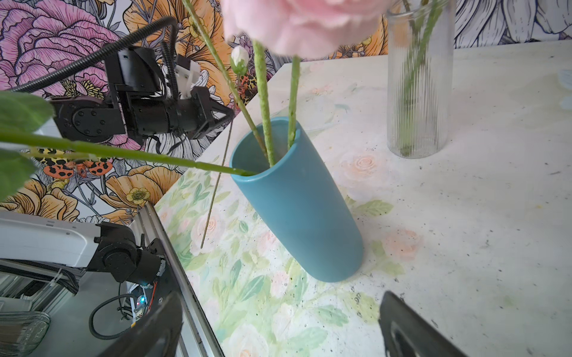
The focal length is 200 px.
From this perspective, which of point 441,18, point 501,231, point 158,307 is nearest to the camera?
point 158,307

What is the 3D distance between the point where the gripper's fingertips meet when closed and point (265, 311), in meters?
0.26

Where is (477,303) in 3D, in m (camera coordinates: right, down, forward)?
(0.212, 0.114, 0.215)

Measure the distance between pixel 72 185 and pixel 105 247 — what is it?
0.37 meters

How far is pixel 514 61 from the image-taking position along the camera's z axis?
0.35 m

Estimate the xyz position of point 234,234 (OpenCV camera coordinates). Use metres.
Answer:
(-0.098, 0.092, 0.429)

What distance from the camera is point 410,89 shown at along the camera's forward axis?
270 millimetres

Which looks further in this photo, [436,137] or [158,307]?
[436,137]

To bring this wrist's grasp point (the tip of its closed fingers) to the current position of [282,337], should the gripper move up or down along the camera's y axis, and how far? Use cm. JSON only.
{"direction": "down", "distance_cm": 14.6}

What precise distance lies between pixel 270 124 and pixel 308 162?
0.04 metres

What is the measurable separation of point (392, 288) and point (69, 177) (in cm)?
80.1

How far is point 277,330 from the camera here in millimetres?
291

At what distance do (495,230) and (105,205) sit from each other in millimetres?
894

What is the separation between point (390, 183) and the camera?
331 mm

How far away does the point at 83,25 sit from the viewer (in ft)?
1.59

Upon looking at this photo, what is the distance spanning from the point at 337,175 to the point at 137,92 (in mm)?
362

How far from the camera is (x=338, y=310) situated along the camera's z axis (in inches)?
10.60

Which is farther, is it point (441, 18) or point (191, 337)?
point (191, 337)

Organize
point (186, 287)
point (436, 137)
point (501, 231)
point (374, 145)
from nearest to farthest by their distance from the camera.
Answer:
point (501, 231)
point (436, 137)
point (374, 145)
point (186, 287)

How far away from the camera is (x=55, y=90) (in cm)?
48.7

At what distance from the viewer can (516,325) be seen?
19.5 centimetres

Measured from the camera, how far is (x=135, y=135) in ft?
1.10

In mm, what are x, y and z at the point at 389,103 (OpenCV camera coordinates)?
(173, -126, 317)

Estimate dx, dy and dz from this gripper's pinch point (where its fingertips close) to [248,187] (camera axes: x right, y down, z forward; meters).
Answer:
(-0.024, -0.052, 0.063)

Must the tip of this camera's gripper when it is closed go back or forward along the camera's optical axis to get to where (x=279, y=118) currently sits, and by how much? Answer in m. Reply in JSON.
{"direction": "forward", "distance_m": 0.086}

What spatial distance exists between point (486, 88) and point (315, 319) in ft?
1.49

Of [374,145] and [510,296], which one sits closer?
[510,296]
